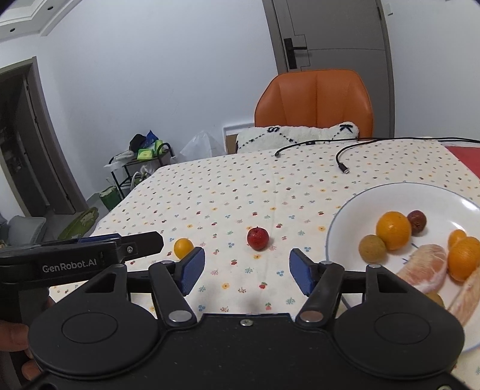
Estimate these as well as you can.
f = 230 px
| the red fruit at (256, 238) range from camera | 24 centimeters |
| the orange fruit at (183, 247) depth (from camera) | 25 centimeters |
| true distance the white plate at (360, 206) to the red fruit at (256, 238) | 12 centimeters |
